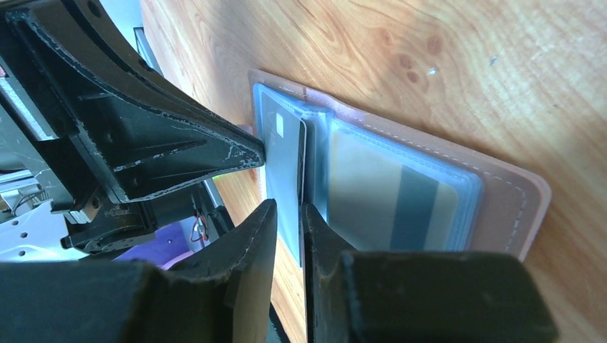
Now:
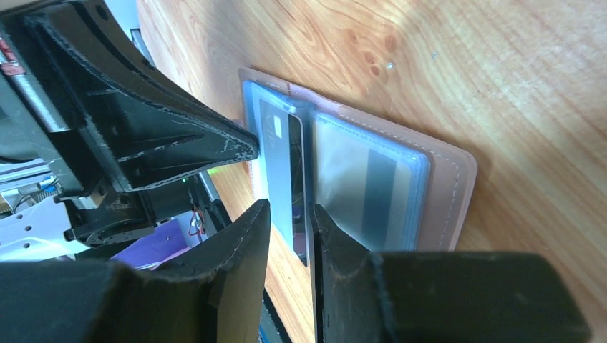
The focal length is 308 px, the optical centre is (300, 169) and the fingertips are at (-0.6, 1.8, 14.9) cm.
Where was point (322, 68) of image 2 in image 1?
[345, 73]
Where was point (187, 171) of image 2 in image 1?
[188, 180]
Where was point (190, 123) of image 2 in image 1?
[192, 128]
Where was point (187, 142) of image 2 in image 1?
[188, 149]
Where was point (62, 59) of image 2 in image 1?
[49, 60]
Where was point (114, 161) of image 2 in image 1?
[109, 171]
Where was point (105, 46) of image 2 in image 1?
[98, 45]
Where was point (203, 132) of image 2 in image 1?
[205, 138]
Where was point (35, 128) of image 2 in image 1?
[20, 136]
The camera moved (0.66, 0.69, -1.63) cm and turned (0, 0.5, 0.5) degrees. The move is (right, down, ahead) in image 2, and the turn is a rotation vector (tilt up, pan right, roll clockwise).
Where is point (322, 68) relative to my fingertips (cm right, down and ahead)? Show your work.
In image 1: (345, 73)
Lens distortion: small
Corrected for the turn = (345, 73) rotated by (0, -0.5, -0.5) degrees = (341, 73)
Parallax in x = 341 - 322 = 19 px
Pixels from centre = 341 - 300 = 41 px
Depth = (focal length * move right - pixels from centre * move ahead) / parallax = (308 * 0.66 - 41 * (-1.63)) / 19 = (203.28 - (-66.83)) / 19 = 270.11 / 19 = 14.2 cm
Right of the camera = (x - centre x) * depth / focal length = (322 - 300) * 14.2 / 308 = 1.0 cm
Down from the camera = (y - centre y) * depth / focal length = (68 - 169) * 14.2 / 308 = -4.7 cm
From the fingertips = (right, down, depth) - fingertips = (1.0, -4.7, 14.2) - (-0.6, 1.8, 14.9) = (1.6, -6.5, -0.7) cm
Would closing now pinch that exact spot? no
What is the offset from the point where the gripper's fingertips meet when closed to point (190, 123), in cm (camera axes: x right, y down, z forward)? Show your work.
In image 1: (192, 128)
Lens distortion: small
Corrected for the turn = (192, 128) rotated by (0, -0.5, -0.5) degrees = (189, 129)
Parallax in y = 129 - 123 = 6 px, too small to triangulate
Estimated depth ≈ 17.8 cm
Right of the camera = (x - centre x) * depth / focal length = (190 - 300) * 17.8 / 308 = -6.4 cm
Down from the camera = (y - centre y) * depth / focal length = (123 - 169) * 17.8 / 308 = -2.7 cm
From the fingertips = (right, down, depth) - fingertips = (-6.4, -2.7, 17.8) - (-0.6, 1.8, 14.9) = (-5.8, -4.5, 2.9) cm
Would closing now pinch that exact spot? no
